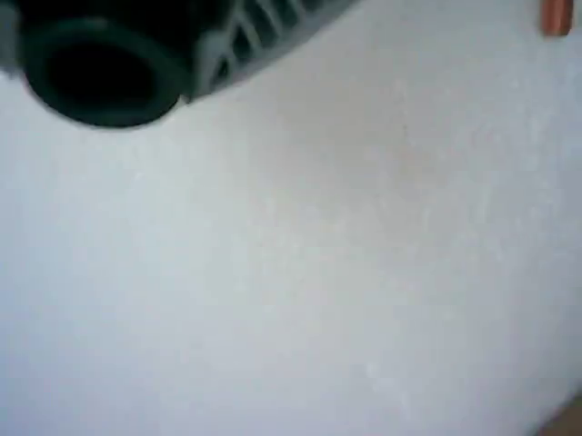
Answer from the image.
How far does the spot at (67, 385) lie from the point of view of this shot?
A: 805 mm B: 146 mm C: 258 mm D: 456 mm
C: 258 mm
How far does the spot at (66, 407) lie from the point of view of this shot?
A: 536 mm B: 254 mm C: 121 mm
B: 254 mm
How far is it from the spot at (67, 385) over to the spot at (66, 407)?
13 mm
